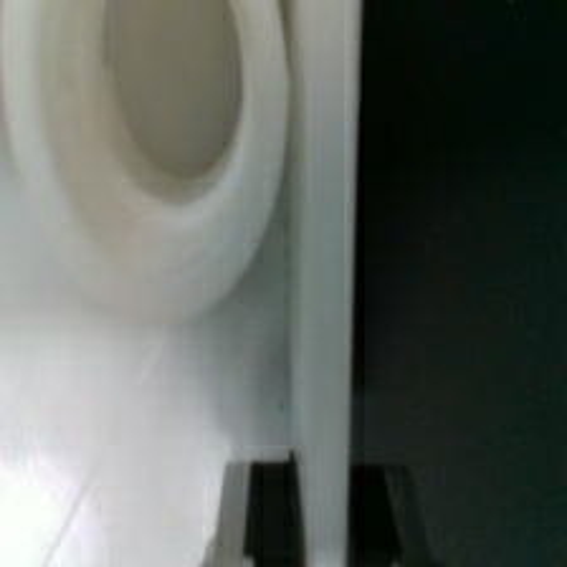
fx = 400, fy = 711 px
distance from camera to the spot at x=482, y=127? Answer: Approximately 0.086 m.
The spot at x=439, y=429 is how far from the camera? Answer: Approximately 0.100 m.
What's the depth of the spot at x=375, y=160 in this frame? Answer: Approximately 0.085 m.
